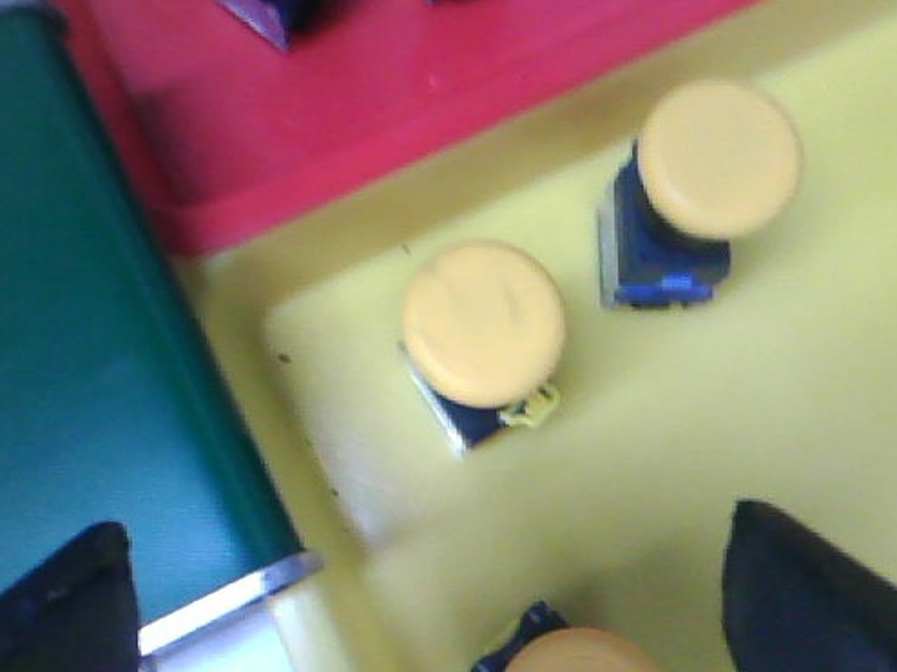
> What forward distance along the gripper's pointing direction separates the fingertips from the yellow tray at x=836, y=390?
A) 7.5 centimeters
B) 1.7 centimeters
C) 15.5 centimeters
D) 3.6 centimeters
C) 15.5 centimeters
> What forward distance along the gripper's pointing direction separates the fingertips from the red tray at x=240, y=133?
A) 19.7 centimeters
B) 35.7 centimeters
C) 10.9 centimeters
A) 19.7 centimeters
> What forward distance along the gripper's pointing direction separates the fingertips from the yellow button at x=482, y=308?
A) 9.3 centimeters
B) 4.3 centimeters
A) 9.3 centimeters
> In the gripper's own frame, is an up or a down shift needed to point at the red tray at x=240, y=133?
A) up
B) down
A) up
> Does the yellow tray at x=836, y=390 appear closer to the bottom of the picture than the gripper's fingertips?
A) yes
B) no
B) no
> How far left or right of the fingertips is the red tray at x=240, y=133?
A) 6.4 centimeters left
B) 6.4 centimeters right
A) 6.4 centimeters left
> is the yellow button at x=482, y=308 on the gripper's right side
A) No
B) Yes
B) Yes
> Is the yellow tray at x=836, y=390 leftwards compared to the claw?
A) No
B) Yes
A) No
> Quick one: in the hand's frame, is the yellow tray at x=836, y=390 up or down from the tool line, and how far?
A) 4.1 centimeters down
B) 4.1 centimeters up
A) 4.1 centimeters down
